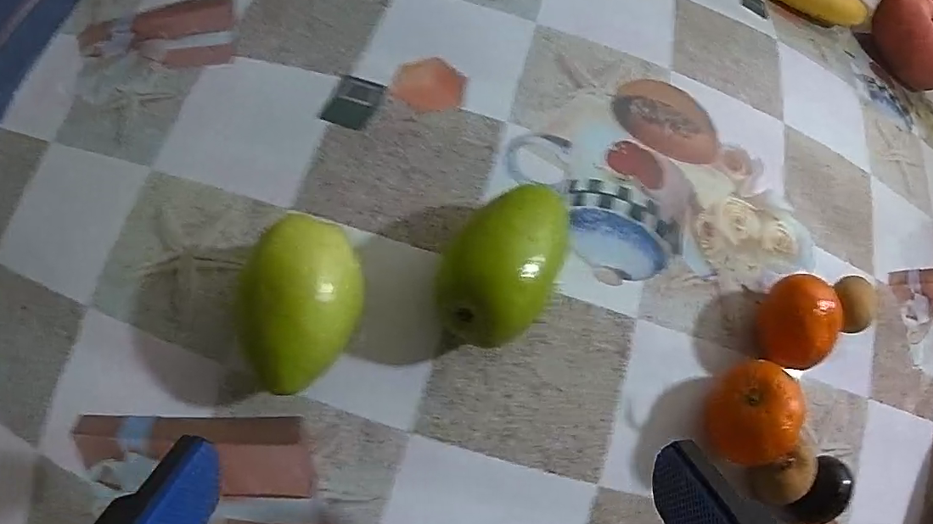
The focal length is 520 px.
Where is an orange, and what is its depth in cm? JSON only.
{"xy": [798, 324], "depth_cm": 15.2}
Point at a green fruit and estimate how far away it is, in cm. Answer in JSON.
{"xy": [497, 274], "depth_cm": 14.6}
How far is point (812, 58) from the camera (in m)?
0.223
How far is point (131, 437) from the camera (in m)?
0.158
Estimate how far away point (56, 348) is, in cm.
16.5
